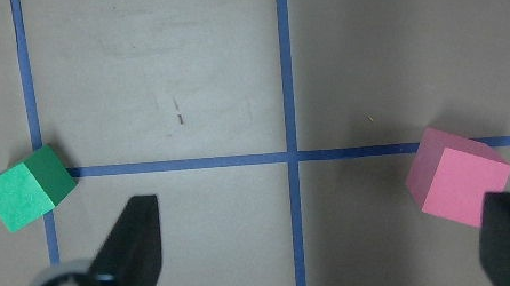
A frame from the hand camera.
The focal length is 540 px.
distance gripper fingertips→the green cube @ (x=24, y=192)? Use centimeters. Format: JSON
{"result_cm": 37.9}

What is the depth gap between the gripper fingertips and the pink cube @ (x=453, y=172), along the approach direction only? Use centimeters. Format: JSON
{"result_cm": 26.9}

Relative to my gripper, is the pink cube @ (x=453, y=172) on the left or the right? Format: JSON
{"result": "right"}

